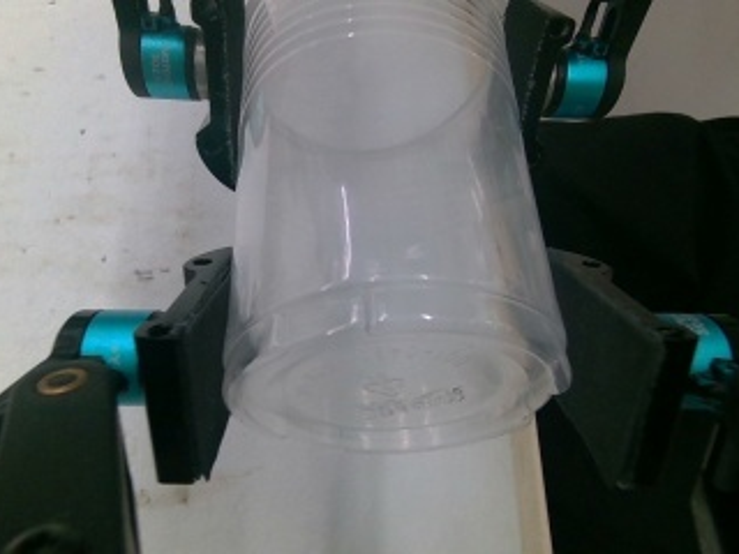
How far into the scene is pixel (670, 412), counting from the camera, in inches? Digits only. 3.0
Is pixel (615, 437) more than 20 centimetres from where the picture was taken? no
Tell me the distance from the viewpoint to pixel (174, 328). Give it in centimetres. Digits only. 7.4
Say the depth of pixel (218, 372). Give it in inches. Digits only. 3.4
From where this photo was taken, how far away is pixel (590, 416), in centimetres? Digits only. 8.9
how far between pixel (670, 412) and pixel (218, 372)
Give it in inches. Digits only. 2.9
